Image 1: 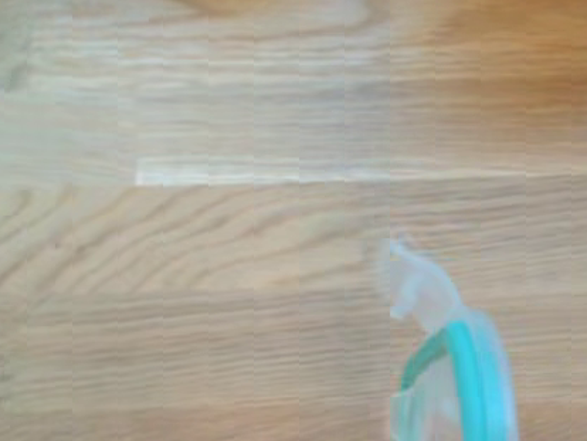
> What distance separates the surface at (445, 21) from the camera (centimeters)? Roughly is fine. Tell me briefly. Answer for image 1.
42 cm, roughly.
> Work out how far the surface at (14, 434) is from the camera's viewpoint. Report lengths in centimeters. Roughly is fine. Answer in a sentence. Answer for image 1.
It's 35 cm away.
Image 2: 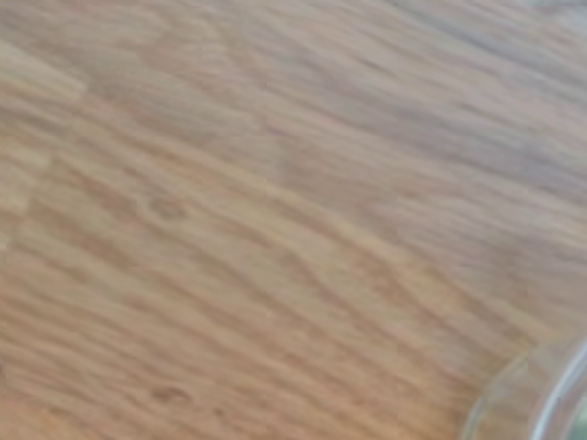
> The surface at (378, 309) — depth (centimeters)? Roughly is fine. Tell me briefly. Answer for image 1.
Roughly 37 cm.
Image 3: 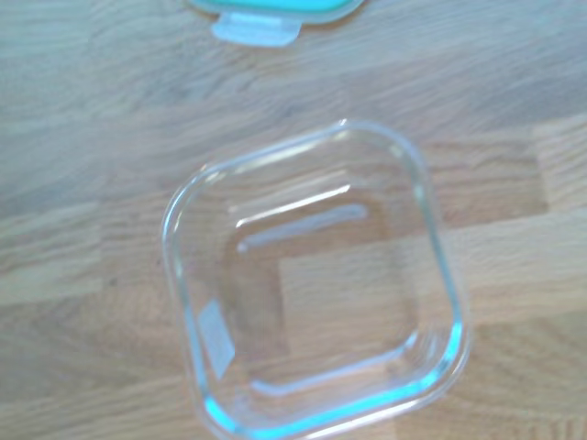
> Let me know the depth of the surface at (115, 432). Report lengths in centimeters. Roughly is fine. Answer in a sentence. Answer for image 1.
It's roughly 35 cm from the lens.
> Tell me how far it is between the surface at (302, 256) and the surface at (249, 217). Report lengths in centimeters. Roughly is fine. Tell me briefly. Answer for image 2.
~1 cm
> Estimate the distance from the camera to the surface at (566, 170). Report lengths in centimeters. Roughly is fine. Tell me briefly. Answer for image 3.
Roughly 30 cm.
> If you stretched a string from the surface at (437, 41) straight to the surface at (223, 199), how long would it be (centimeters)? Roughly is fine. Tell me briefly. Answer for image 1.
Somewhere around 13 cm.
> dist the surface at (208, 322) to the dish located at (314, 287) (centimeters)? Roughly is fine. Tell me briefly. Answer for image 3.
Around 6 cm.
